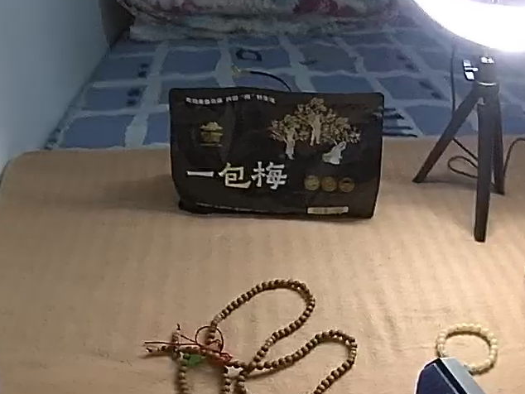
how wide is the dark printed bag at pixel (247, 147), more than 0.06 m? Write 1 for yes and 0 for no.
1
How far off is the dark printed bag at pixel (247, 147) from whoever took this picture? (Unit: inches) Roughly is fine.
22 in.
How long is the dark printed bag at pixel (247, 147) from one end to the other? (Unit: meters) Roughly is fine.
0.23 m.
